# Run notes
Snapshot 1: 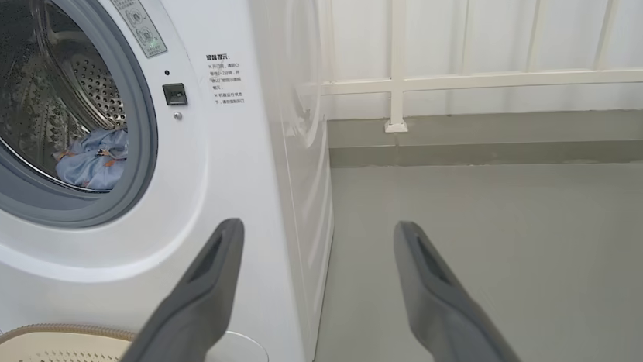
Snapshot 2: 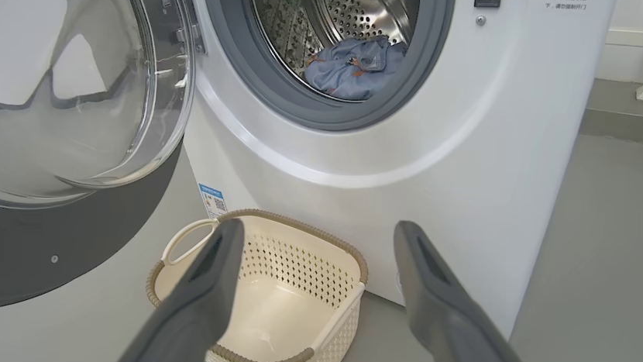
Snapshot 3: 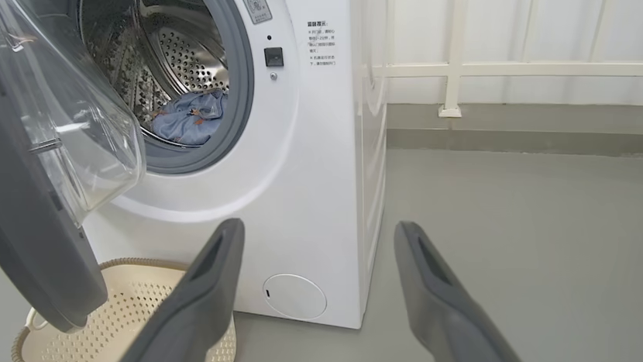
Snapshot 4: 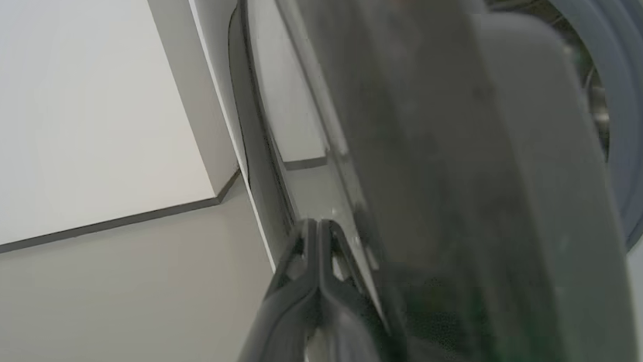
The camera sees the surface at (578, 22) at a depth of 0.203 m.
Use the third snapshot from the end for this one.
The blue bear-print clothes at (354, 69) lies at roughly 0.547 m from the camera.
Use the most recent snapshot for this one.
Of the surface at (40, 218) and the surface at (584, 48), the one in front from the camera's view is the surface at (584, 48).
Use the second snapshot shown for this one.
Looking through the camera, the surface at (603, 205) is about 0.746 m away.
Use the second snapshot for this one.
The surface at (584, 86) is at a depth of 0.307 m.
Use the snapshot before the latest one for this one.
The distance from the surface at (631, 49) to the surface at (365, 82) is 1.011 m.
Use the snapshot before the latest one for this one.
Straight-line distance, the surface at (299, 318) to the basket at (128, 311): 0.303 m.
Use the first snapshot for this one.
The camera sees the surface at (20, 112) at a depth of 0.562 m.
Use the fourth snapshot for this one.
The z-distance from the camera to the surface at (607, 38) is 0.197 m.
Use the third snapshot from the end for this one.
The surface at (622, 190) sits 0.779 m from the camera.
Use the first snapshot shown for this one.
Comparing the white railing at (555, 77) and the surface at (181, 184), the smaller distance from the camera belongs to the surface at (181, 184).
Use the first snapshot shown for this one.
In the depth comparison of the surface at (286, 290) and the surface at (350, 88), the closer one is the surface at (286, 290).
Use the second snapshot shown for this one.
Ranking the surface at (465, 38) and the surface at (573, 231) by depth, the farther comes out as the surface at (573, 231).
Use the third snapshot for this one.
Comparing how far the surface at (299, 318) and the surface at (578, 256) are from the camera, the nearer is the surface at (299, 318).
